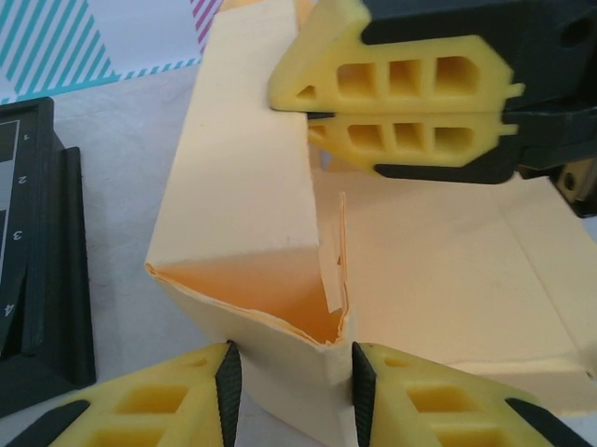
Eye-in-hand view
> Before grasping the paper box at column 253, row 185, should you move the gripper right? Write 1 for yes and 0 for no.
0
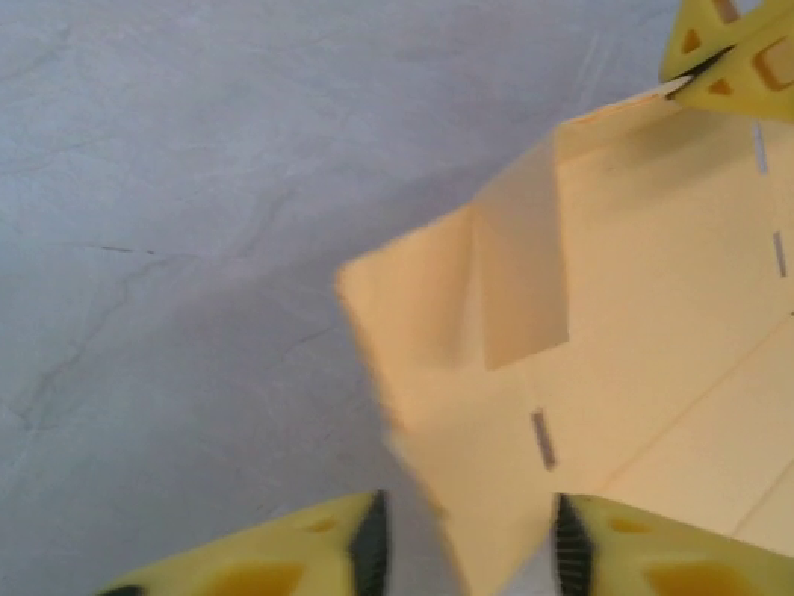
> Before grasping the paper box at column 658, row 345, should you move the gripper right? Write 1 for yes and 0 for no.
1
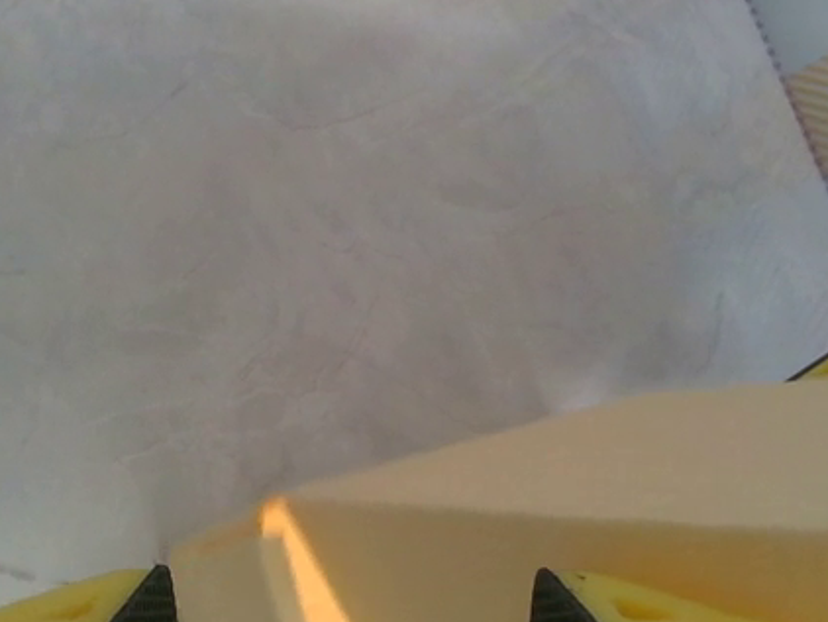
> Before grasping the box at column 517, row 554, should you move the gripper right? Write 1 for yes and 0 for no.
1
